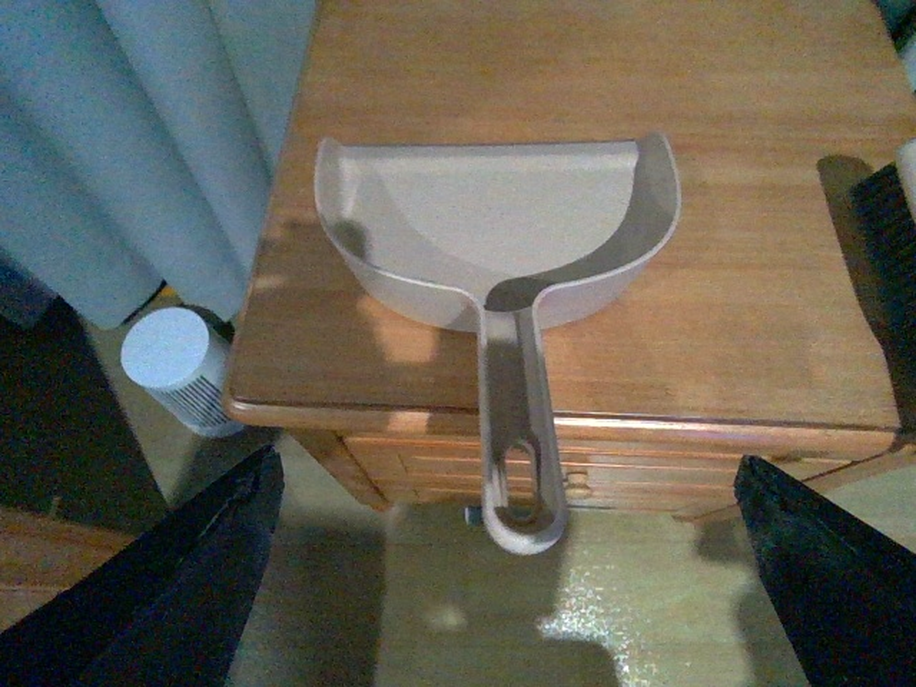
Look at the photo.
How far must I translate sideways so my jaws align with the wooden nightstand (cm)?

Roughly 18.2cm right.

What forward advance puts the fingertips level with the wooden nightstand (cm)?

Approximately 22.6cm.

